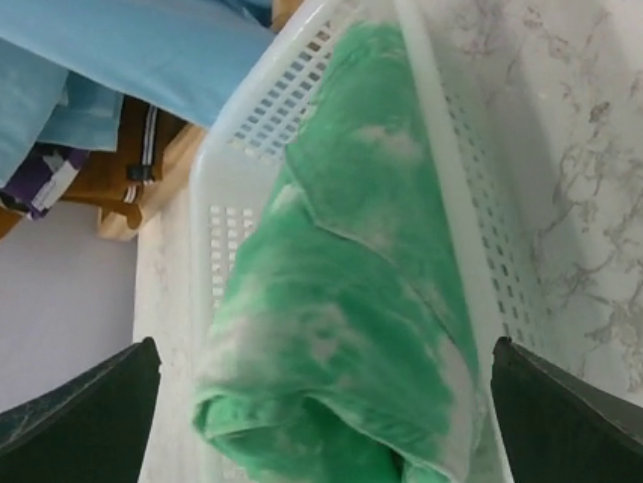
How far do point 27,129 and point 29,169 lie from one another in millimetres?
97

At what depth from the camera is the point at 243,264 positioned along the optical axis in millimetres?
204

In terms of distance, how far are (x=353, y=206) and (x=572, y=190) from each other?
0.544ft

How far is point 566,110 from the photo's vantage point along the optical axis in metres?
0.334

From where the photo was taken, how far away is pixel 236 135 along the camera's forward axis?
0.474 m

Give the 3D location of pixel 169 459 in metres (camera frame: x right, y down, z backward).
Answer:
(-0.182, 0.263, -0.696)

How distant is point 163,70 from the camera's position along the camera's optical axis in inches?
17.29

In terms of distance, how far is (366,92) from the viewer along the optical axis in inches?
10.40

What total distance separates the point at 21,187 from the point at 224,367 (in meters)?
0.587

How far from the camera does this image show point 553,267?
320mm

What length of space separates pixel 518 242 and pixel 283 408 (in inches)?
7.97

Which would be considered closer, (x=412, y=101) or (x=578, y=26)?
(x=412, y=101)

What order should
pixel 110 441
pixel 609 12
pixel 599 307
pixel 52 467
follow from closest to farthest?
pixel 52 467 < pixel 110 441 < pixel 599 307 < pixel 609 12

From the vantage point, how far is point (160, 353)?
77.8cm

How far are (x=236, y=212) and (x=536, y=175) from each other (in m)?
0.248

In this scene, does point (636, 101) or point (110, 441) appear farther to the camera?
point (636, 101)

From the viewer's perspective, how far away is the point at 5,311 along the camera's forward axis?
84.8cm

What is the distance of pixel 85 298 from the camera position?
0.924 meters

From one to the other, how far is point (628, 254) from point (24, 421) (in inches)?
10.96

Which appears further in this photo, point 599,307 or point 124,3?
point 124,3

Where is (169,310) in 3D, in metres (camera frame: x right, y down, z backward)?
(-0.200, 0.091, -0.780)

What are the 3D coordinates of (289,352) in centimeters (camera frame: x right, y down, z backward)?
(-1.0, 3.3, -17.4)

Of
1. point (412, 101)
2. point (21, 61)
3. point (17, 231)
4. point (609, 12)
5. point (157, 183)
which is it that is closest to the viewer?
point (412, 101)
